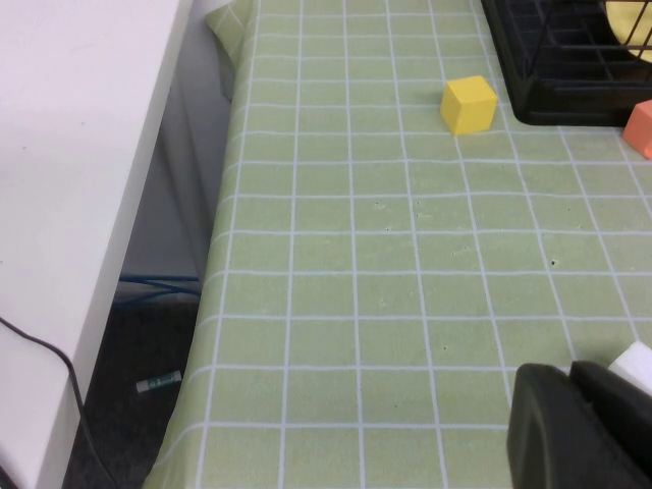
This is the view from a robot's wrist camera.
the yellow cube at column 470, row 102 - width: 5.5 centimeters.
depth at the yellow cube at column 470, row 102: 55.8 centimeters.
